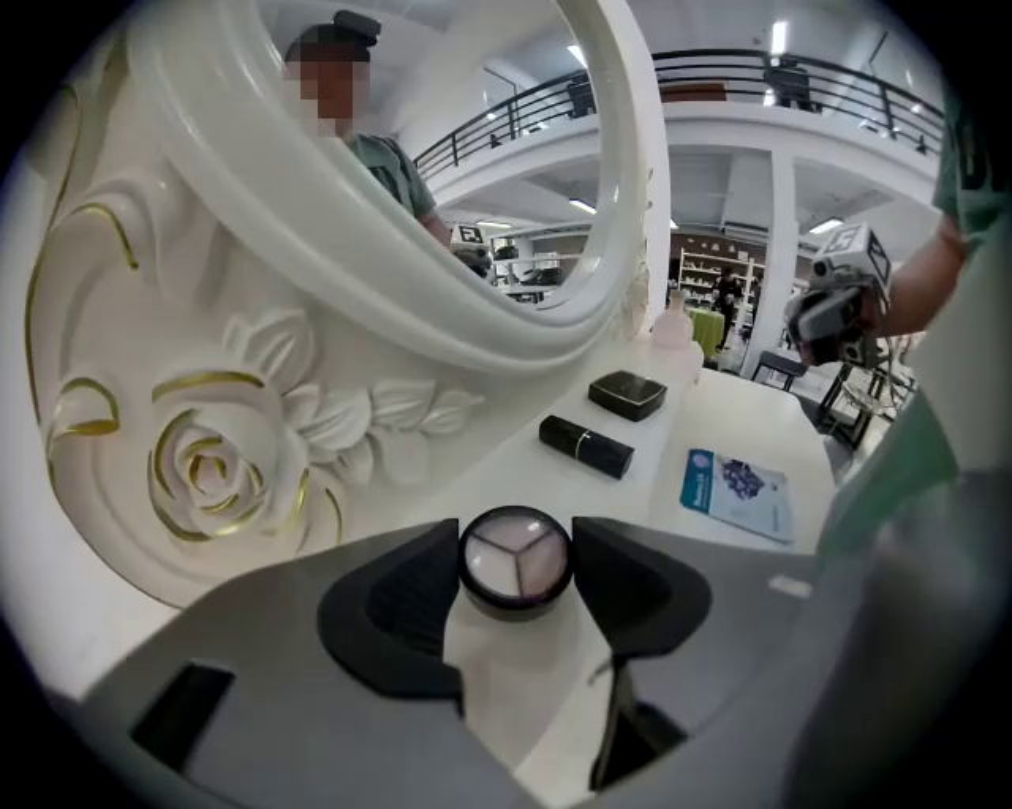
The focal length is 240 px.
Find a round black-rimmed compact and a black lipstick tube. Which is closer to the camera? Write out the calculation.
Round black-rimmed compact: pixel (514, 555), depth ≈ 8.5 cm
Black lipstick tube: pixel (577, 443), depth ≈ 17.5 cm
Comparison: 8.5 < 17.5
Answer: round black-rimmed compact
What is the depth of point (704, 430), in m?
0.326
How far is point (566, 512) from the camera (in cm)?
14.2
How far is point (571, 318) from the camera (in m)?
0.208
